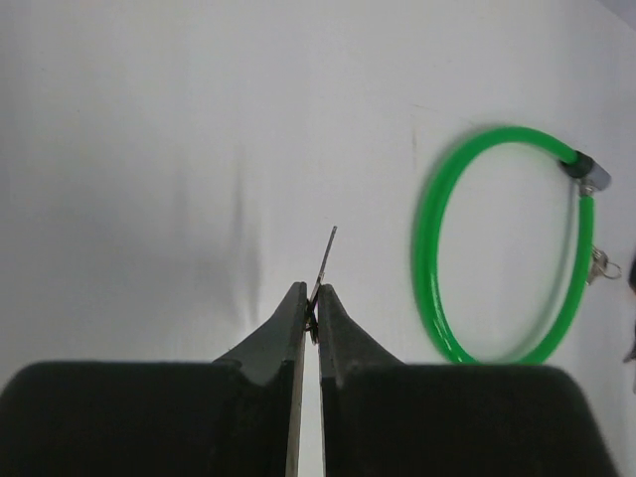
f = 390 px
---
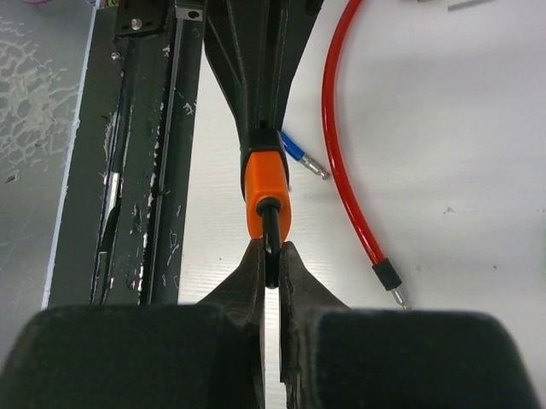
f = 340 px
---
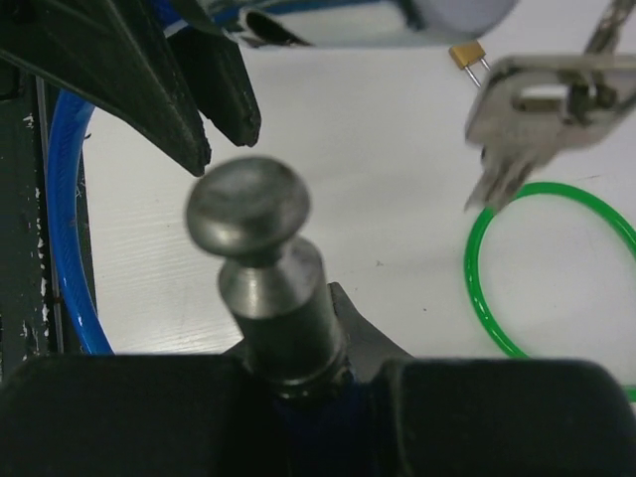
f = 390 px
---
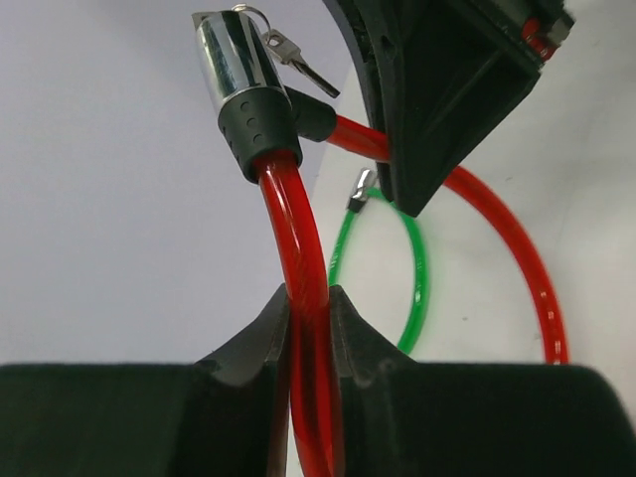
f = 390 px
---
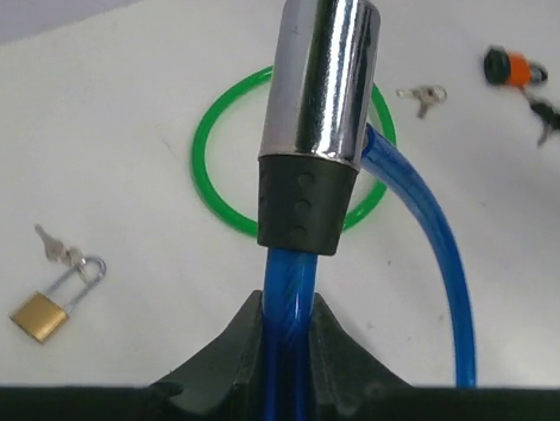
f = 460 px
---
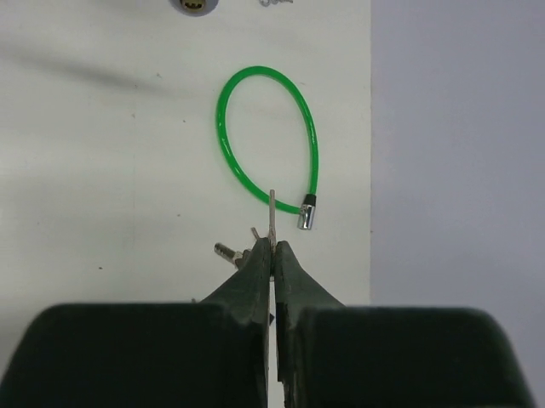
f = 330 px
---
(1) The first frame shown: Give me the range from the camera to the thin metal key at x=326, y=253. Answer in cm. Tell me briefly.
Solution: About 20.3 cm.
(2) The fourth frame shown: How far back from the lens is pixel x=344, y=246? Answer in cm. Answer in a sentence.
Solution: It's roughly 51.5 cm from the lens.
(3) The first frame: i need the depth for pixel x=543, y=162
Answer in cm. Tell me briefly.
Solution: 32.7 cm from the camera.
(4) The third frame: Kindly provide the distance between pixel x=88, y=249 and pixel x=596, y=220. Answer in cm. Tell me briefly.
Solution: 50.3 cm
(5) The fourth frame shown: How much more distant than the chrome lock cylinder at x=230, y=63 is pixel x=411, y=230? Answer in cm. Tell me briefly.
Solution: Roughly 26.2 cm.
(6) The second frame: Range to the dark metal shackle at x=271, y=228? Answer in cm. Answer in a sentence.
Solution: It's 13.6 cm away.
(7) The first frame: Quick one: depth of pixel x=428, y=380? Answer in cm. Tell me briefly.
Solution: Close to 3.4 cm.
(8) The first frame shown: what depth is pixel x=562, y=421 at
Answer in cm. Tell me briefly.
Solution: Around 3.2 cm.
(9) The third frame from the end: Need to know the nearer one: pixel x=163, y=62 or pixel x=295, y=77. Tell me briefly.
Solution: Pixel x=163, y=62.
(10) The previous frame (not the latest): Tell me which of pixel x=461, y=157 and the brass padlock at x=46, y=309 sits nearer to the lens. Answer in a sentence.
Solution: The closer one is the brass padlock at x=46, y=309.
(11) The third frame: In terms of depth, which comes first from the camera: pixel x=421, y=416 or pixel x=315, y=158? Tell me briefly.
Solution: Pixel x=421, y=416, it seems.
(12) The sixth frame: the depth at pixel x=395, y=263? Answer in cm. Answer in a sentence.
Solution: It's about 63.4 cm away.
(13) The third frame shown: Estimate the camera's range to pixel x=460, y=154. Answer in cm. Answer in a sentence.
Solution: It's 39.7 cm away.
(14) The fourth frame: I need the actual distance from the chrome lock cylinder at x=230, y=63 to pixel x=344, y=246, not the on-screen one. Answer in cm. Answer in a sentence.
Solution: That's roughly 40.4 cm.
